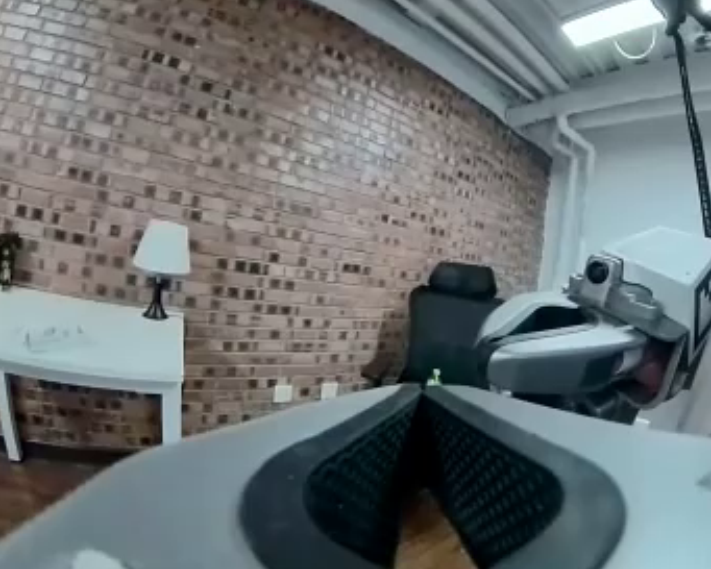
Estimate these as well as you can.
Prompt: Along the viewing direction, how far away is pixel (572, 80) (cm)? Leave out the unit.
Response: 197.0

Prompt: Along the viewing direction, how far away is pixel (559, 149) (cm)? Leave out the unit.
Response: 203.9

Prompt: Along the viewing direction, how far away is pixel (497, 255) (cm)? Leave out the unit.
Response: 227.3

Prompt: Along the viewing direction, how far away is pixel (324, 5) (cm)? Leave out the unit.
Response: 125.8

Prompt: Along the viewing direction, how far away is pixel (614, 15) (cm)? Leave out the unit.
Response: 80.7

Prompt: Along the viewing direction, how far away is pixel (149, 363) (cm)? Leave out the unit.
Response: 80.7

